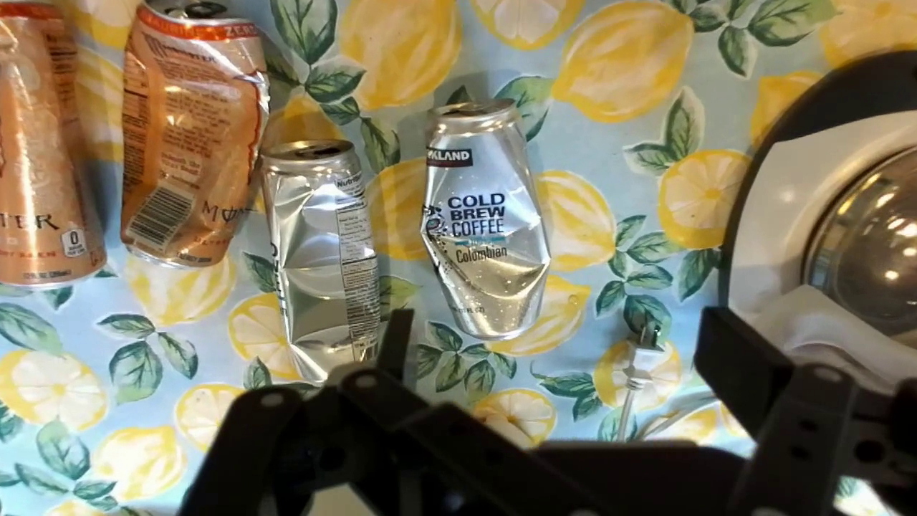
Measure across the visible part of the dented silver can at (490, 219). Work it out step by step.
True size ≈ 7.5 cm
Opposite edges: (421, 235), (538, 208)
Size in pixels = √((538 − 421)² + (235 − 208)²) = 120 px
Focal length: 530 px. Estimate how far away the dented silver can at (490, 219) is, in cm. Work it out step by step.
Depth = focal length × true size ÷ size in pixels = 530 × 7.5 ÷ 120 = 33.1 cm
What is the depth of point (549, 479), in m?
0.076
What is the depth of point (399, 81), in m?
0.322
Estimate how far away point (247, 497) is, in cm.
8.2
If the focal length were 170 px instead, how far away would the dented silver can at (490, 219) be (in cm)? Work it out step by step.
Depth = focal length × true size ÷ size in pixels = 170 × 7.5 ÷ 120 = 10.6 cm
